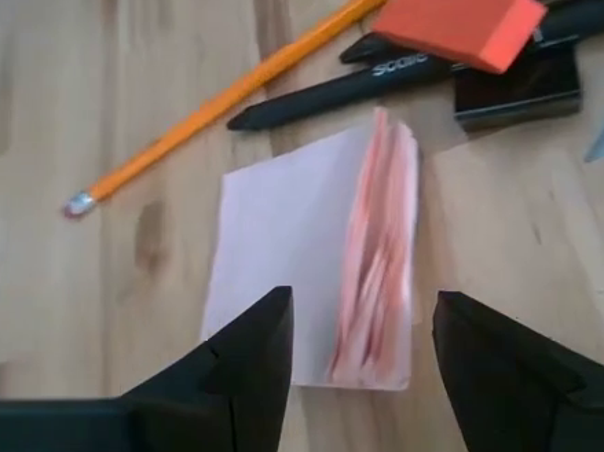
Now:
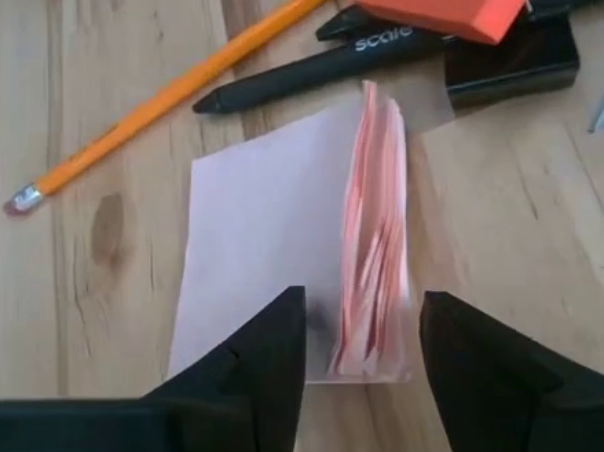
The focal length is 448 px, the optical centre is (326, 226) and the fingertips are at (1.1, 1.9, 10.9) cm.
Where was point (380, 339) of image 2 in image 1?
[377, 348]
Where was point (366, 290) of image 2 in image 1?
[367, 300]
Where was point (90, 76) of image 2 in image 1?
[139, 92]
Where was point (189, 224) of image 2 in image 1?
[219, 233]
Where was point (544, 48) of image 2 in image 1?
[551, 77]
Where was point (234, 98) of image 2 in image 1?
[262, 118]
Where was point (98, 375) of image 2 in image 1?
[135, 369]
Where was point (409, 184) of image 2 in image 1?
[419, 202]
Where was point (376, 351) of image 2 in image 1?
[372, 358]
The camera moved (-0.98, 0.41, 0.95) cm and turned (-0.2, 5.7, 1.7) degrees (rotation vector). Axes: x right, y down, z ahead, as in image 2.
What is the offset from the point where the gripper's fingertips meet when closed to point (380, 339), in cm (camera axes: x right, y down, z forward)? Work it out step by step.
In image 1: (377, 348)
Lens distortion: small
Corrected for the turn = (377, 348) rotated by (0.2, -5.7, -1.7) degrees = (336, 345)
Parallax in x = 336 - 380 = -44 px
Pixels from centre = 336 - 326 = 10 px
Depth = (focal length × move right - pixels from centre × move ahead) / parallax = (448 × (-0.98) - 10 × 0.95) / (-44) = (-439.04 - 9.5) / (-44) = -448.54 / (-44) = 10.2 cm
Right of the camera = (x - centre x) × depth / focal length = (380 - 326) × 10.2 / 448 = 1.2 cm
Down from the camera = (y - centre y) × depth / focal length = (339 - 226) × 10.2 / 448 = 2.6 cm
From the fingertips = (right, down, depth) - fingertips = (1.2, 2.6, 10.2) - (1.1, 1.9, 10.9) = (0.1, 0.7, -0.7) cm
Between the fingers? yes
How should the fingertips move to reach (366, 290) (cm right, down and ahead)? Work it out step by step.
In image 1: (367, 300)
Lens distortion: small
Corrected for the turn = (367, 300) rotated by (0.2, -5.7, -1.7) degrees = (324, 297)
Parallax in x = 324 - 366 = -42 px
Pixels from centre = 324 - 326 = -2 px
Depth = (focal length × move right - pixels from centre × move ahead) / parallax = (448 × (-0.98) - (-2) × 0.95) / (-42) = (-439.04 - (-1.9)) / (-42) = -437.14 / (-42) = 10.4 cm
Right of the camera = (x - centre x) × depth / focal length = (366 - 326) × 10.4 / 448 = 0.9 cm
Down from the camera = (y - centre y) × depth / focal length = (290 - 226) × 10.4 / 448 = 1.5 cm
From the fingertips = (right, down, depth) - fingertips = (0.9, 1.5, 10.4) - (1.1, 1.9, 10.9) = (-0.2, -0.4, -0.5) cm
Between the fingers? yes
